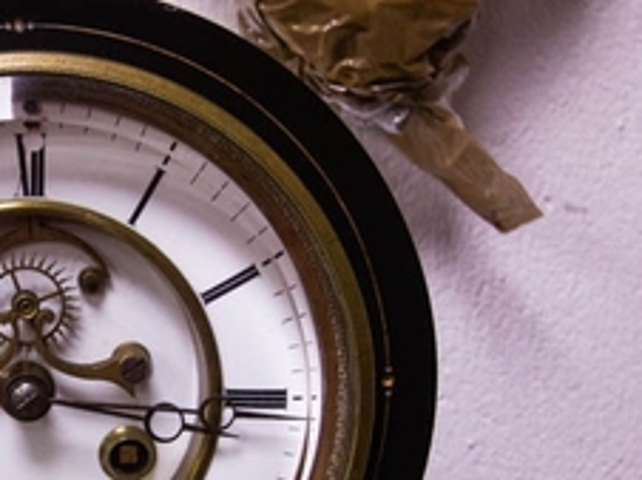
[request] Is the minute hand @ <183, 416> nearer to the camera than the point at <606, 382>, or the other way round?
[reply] The minute hand @ <183, 416>.
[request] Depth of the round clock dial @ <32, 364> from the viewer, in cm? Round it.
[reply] About 52 cm.
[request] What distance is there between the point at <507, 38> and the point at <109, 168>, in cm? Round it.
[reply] About 17 cm.
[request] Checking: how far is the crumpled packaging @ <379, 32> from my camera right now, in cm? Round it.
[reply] About 58 cm.
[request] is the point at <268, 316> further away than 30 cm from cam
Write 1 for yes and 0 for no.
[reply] 1
